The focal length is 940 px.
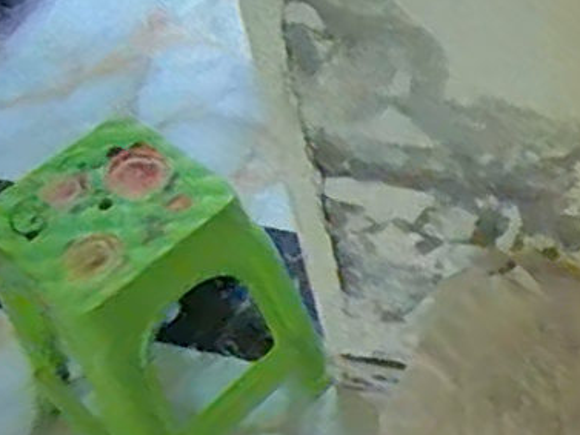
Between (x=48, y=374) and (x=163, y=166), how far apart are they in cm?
55.7

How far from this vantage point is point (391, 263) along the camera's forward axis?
1.25 m

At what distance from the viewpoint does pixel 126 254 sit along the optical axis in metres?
1.23

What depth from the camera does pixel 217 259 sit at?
1.32m

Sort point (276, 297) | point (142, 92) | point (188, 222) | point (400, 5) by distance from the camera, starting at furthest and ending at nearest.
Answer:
point (142, 92), point (276, 297), point (188, 222), point (400, 5)

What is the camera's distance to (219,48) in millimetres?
2202

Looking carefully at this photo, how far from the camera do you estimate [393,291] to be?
128.6cm

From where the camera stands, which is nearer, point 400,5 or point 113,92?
point 400,5

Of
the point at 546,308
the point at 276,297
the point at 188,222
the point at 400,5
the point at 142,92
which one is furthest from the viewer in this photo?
the point at 142,92

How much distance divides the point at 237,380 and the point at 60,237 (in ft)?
1.34

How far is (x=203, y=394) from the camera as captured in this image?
155.0 centimetres

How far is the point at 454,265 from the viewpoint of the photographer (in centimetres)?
122.0

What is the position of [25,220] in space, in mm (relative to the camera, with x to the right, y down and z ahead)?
(-348, 4, 1314)

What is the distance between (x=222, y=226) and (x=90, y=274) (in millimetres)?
174

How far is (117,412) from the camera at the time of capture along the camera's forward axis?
1640 millimetres

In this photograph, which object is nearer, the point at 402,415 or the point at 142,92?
the point at 402,415

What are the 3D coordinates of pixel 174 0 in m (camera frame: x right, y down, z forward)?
(-0.308, -0.588, 2.609)

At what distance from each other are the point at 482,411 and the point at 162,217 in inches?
19.36

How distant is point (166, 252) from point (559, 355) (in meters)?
0.52

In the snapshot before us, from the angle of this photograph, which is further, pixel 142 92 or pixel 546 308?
pixel 142 92

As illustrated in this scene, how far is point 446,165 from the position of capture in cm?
109.7

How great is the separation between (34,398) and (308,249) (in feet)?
2.11

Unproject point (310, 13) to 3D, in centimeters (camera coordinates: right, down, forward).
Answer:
(2.1, -20.9, 96.3)
